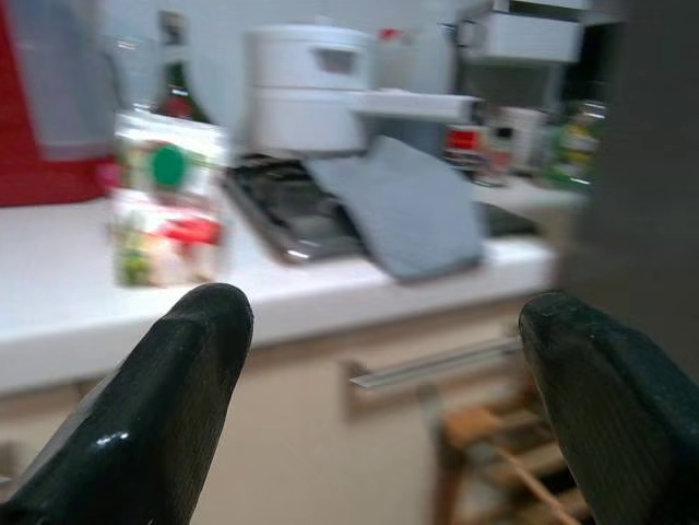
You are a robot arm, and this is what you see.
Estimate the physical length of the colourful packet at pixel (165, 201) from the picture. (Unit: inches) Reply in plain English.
The object referred to as the colourful packet at pixel (165, 201) is roughly 4.8 in long.
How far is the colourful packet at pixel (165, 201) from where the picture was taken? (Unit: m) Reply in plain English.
The distance from the camera to the colourful packet at pixel (165, 201) is 0.314 m.
